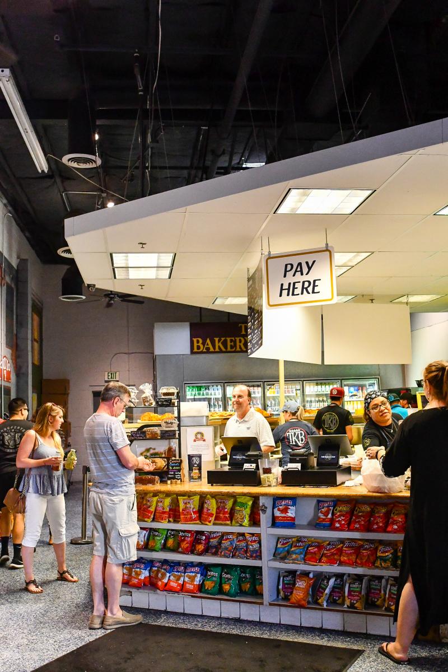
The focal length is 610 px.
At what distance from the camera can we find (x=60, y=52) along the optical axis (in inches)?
269

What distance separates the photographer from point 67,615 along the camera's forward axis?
4.55 meters

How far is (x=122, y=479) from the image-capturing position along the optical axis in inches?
168

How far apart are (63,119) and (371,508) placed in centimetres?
598

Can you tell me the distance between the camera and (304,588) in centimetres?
418

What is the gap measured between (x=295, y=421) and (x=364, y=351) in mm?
3034

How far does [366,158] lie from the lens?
165 inches

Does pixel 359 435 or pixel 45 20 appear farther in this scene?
pixel 359 435

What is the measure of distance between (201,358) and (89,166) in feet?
21.7

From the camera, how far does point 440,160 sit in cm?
423

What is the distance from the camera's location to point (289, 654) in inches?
147

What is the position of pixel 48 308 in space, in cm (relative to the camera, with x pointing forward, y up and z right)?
(1480, 66, -429)

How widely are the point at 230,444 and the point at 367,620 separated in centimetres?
169

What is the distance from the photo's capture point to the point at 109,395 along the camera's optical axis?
4.35 meters

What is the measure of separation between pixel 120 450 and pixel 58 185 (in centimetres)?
705

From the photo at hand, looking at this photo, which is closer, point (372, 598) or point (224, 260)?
point (372, 598)

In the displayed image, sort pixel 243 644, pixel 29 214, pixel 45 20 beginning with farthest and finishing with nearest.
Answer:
pixel 29 214
pixel 45 20
pixel 243 644

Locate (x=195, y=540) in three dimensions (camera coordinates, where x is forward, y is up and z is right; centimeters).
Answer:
(467, -157, -22)

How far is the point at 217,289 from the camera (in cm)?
821

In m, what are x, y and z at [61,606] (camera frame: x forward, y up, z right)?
(4.79, -2.14, -1.28)

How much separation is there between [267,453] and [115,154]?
5.94m

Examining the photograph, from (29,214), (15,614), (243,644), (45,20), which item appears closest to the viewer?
(243,644)

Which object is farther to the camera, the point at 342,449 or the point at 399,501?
the point at 342,449
